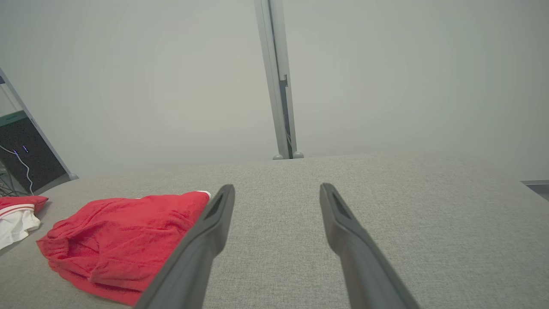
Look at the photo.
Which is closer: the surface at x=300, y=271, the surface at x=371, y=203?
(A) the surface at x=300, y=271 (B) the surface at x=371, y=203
(A)

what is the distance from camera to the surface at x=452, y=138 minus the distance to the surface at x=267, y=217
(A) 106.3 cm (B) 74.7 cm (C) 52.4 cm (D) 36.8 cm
(D)

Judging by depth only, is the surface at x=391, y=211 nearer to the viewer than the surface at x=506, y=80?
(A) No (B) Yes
(B)

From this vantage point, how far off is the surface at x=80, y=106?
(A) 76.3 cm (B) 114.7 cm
(A)

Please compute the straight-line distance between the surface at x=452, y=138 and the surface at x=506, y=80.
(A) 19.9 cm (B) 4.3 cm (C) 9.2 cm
(A)

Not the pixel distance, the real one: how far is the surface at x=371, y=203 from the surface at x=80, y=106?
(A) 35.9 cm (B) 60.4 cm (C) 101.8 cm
(C)

